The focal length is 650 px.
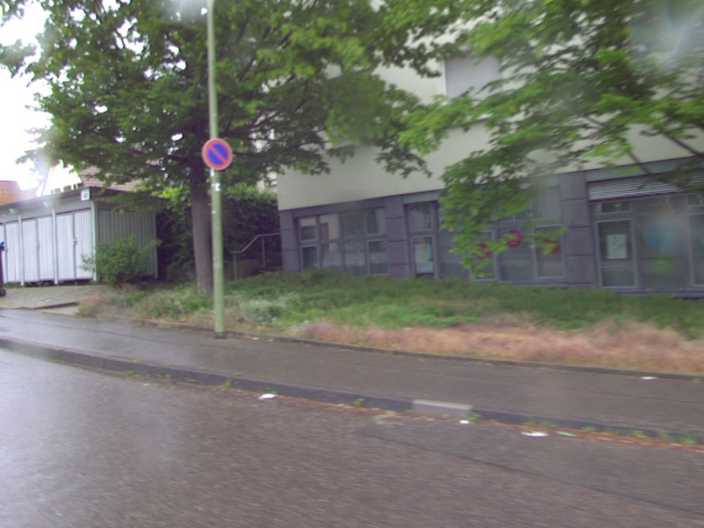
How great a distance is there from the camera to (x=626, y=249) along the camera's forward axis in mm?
11906

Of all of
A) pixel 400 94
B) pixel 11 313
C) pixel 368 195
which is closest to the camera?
pixel 400 94

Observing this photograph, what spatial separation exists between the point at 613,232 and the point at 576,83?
5.28 meters

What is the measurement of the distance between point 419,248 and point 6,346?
27.5 feet

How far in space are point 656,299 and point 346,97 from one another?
19.4 ft

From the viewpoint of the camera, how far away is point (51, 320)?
11484 millimetres

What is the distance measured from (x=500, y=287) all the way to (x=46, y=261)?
11326 millimetres

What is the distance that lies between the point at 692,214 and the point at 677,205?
15.9 inches

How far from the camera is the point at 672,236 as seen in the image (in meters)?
11.5

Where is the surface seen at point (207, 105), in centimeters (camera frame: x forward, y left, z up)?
(974, 220, 235)

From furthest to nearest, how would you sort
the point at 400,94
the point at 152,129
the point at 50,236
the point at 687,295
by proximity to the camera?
the point at 50,236, the point at 687,295, the point at 152,129, the point at 400,94

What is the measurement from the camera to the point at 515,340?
25.0 ft

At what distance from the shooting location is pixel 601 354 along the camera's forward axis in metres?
6.89

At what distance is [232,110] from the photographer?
998 centimetres

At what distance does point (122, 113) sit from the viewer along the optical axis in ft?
39.7

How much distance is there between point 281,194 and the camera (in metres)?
19.5

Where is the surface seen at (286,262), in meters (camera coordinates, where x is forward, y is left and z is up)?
(16.19, 1.65, 0.04)

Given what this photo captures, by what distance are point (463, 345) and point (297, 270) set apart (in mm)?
8841

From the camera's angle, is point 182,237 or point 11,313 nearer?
point 11,313

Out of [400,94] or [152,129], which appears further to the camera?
[152,129]

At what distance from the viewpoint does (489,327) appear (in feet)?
28.0

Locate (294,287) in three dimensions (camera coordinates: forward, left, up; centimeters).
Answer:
(1340, 120, -47)

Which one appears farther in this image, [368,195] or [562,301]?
[368,195]
